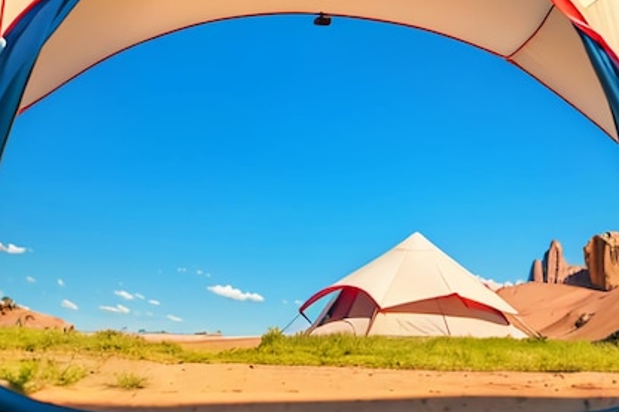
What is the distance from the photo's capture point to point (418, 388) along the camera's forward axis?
15.3 feet

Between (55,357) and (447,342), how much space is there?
5026 millimetres

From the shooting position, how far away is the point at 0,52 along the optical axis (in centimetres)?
342

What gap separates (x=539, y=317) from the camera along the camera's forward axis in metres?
23.9

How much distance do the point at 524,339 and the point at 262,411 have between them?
7.34 metres

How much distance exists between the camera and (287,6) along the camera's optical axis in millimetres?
6000

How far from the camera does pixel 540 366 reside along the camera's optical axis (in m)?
6.27

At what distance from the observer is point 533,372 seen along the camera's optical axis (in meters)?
5.91

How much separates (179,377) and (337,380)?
113 cm

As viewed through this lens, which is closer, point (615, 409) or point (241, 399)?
point (615, 409)

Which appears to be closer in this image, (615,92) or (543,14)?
(615,92)

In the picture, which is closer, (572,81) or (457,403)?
(457,403)

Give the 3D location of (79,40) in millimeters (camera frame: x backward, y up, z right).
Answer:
(-5403, 1270, -1766)

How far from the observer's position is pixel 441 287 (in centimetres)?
1151

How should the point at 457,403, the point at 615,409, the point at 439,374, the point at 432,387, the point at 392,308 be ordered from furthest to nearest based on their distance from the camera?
the point at 392,308
the point at 439,374
the point at 432,387
the point at 457,403
the point at 615,409

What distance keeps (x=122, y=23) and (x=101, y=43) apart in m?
0.26

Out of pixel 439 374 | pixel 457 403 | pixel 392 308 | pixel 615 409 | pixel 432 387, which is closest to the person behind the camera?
pixel 615 409

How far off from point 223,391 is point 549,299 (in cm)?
2496

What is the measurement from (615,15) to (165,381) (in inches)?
145

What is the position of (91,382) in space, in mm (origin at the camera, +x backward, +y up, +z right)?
(-4558, -1126, -1388)

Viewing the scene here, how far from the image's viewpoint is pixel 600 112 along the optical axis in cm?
544

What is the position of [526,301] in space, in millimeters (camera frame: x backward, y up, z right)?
(-27577, -3710, 8452)

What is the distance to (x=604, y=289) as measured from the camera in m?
30.7
